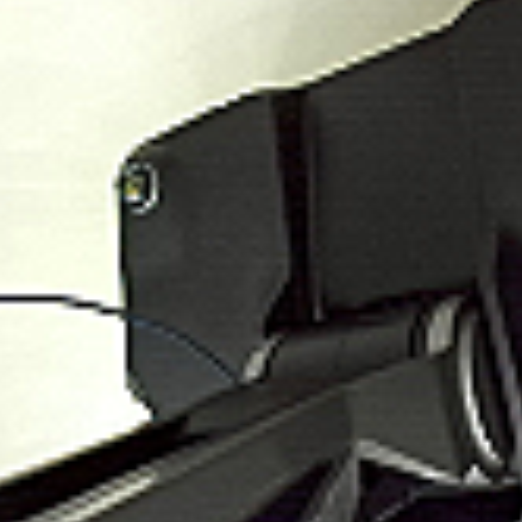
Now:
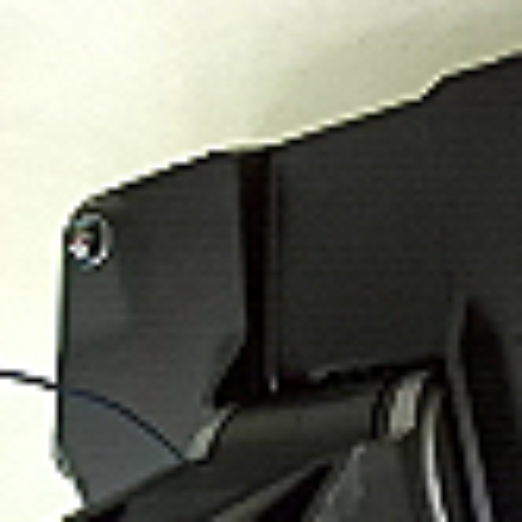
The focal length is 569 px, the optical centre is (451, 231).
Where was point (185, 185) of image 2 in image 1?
[223, 129]
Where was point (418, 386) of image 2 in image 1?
[454, 309]
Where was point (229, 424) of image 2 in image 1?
[279, 349]
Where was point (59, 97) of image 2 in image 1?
[101, 50]
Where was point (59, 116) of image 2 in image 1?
[103, 69]
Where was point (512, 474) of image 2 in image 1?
out of view
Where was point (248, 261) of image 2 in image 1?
[288, 197]
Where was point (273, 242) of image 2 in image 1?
[311, 178]
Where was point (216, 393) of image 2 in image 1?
[266, 321]
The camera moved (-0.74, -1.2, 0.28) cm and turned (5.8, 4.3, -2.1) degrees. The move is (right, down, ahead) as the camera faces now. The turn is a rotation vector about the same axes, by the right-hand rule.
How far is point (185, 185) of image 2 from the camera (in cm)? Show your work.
Same point in image 1: (223, 129)
Lens distortion: small
Corrected for the turn = (223, 129) rotated by (-5.8, -4.3, 2.1) degrees = (178, 176)
Parallax in y = 176 - 185 = -9 px, too small to triangulate
Estimated depth: about 54.8 cm
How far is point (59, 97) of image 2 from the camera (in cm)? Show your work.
Same point in image 1: (101, 50)
Lens distortion: small
Corrected for the turn = (101, 50) rotated by (-5.8, -4.3, 2.1) degrees = (57, 91)
Parallax in y = 91 - 97 = -6 px, too small to triangulate
Estimated depth: about 94.8 cm
